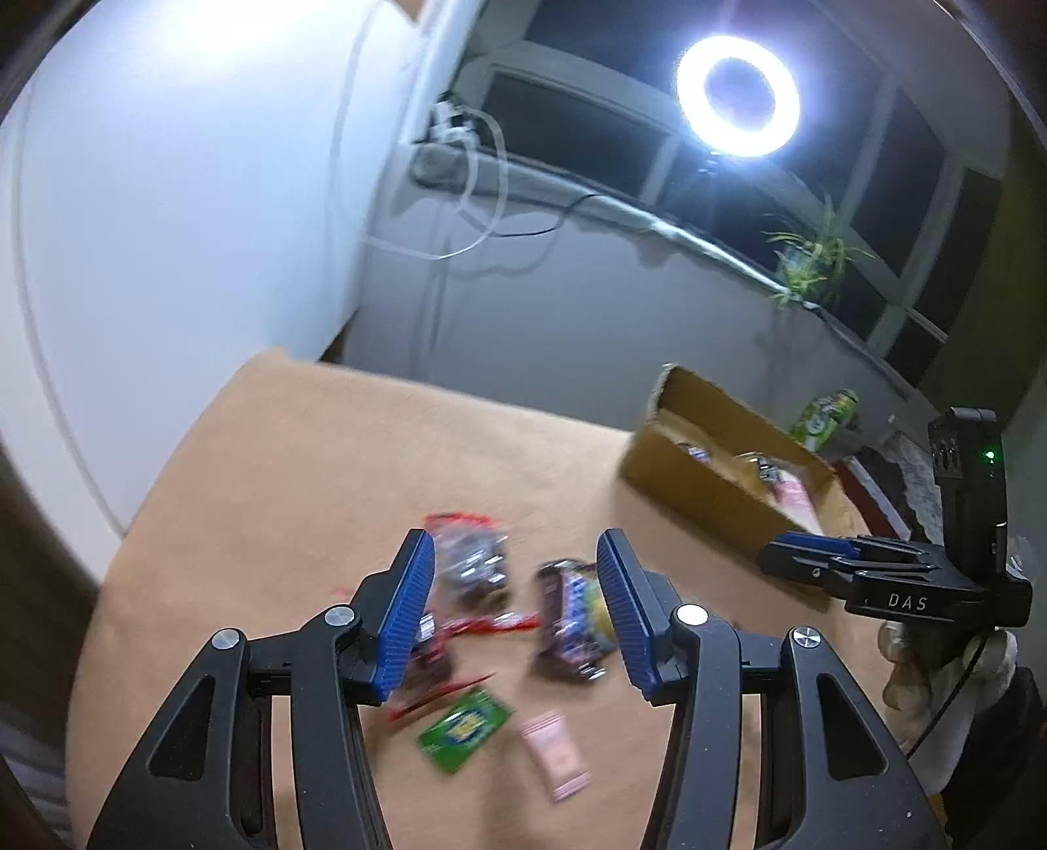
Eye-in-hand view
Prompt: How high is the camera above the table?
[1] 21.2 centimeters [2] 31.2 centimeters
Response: 1

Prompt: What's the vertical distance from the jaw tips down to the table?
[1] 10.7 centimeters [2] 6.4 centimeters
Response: 1

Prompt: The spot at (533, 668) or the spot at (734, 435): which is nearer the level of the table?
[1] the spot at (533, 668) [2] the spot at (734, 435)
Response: 1

